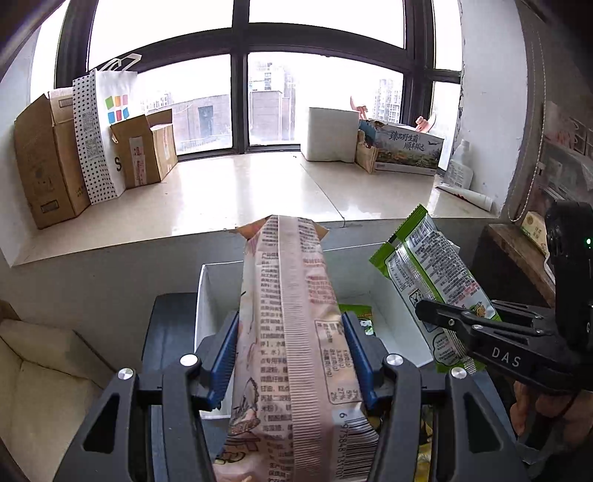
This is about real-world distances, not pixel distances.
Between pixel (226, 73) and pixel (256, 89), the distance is 13.5 cm.
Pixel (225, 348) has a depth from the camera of 8.6 cm.
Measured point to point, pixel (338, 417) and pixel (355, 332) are 3.9 cm apart.
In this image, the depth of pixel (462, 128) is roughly 53.2 cm.
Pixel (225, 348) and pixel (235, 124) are 83.4 cm apart.
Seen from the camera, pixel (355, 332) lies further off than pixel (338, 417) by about 3.0 cm.
